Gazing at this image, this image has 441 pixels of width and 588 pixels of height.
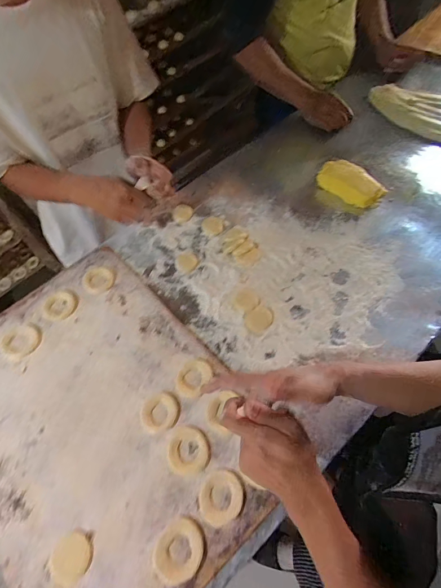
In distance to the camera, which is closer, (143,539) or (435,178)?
(143,539)

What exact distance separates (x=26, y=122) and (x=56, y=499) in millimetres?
707

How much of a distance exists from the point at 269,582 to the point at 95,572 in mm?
977

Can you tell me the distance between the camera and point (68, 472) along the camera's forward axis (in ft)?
1.749

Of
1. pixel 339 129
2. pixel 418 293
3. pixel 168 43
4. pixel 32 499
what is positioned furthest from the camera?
pixel 168 43

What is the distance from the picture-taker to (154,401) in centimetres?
56.6

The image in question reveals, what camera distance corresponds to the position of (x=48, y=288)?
71.6cm

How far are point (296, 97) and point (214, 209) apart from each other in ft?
1.262

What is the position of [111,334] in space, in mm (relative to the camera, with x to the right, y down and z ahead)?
(-208, 77, 647)

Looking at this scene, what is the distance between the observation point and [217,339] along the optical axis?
64.1cm

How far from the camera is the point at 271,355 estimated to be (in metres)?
0.611

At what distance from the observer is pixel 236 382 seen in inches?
16.19

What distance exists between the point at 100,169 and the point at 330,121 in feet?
2.055

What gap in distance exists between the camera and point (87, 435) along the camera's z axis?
557 millimetres

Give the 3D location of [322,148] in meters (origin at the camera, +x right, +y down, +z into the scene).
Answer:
(0.278, -0.396, 0.918)

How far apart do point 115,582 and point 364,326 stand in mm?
543

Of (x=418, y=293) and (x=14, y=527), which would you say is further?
(x=418, y=293)

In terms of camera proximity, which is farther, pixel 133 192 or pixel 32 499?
pixel 133 192

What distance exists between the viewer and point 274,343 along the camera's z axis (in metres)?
0.618

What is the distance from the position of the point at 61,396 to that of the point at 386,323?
592 mm

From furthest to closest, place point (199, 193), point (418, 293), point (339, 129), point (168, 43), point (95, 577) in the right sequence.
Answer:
point (168, 43) > point (339, 129) > point (199, 193) > point (418, 293) > point (95, 577)

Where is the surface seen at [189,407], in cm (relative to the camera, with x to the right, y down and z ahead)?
(-5.2, 19.0, 56.7)

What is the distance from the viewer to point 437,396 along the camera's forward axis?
41.4cm
